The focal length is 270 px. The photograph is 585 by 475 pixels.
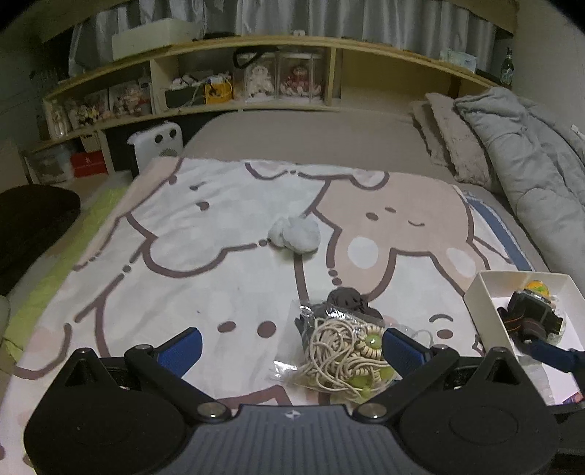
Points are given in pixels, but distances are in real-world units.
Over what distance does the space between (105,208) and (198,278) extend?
0.603 meters

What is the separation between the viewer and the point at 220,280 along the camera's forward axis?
32.4 cm

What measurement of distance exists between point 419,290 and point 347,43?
0.908 meters

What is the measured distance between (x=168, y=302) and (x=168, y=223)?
15.6cm

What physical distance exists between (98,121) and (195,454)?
4.862 feet

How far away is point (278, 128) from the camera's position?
2.491 feet

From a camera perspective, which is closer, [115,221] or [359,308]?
[359,308]

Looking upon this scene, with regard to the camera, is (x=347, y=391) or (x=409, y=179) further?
(x=409, y=179)

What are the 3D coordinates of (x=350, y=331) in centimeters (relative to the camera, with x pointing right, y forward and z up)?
(4.7, 21.3, -5.2)

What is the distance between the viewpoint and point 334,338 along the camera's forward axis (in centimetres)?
21.4

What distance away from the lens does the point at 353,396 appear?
0.215m

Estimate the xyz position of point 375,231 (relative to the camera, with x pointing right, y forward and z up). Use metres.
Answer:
(0.131, 0.415, 0.056)

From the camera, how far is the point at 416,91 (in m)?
1.008

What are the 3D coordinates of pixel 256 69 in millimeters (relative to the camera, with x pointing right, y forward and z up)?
(-142, 868, 788)

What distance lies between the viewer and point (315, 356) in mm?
215

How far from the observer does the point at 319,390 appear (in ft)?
0.702

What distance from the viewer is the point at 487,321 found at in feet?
0.885

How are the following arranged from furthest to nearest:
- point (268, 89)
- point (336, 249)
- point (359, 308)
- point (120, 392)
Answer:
point (268, 89), point (336, 249), point (359, 308), point (120, 392)

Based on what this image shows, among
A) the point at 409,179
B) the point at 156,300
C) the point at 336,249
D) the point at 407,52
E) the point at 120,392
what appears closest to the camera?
the point at 120,392

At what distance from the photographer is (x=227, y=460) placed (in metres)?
0.044

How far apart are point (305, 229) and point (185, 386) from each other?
0.288 metres

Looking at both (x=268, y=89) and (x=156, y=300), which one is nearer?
(x=156, y=300)

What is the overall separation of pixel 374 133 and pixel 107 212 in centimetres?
87.4
